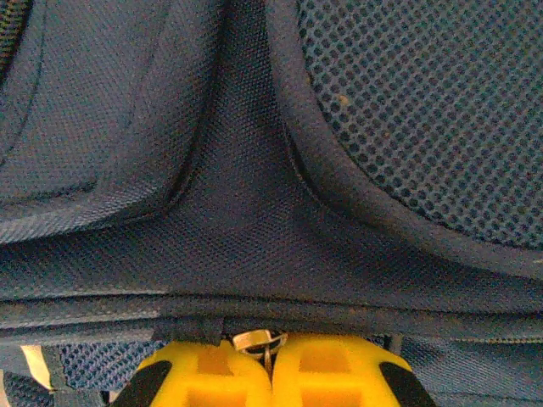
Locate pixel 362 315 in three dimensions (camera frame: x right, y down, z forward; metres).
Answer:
(0.018, 0.023, 0.067)

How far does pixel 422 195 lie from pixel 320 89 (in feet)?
0.090

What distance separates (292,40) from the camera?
60 mm

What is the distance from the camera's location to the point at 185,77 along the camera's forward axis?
66mm

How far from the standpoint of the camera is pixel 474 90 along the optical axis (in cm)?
6.5

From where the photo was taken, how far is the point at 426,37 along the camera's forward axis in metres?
0.064

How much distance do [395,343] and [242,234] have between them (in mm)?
44

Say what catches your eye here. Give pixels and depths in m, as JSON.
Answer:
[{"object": "backpack", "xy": [254, 211], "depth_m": 0.070}]

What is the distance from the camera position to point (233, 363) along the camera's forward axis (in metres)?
0.066

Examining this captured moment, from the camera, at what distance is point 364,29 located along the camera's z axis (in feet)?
0.203

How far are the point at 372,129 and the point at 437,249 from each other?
0.026 meters

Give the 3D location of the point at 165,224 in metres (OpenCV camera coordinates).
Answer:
(-0.023, 0.005, 0.069)

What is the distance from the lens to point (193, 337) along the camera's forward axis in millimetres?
65

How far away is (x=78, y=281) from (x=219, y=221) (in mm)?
28

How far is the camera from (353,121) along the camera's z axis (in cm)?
6.1
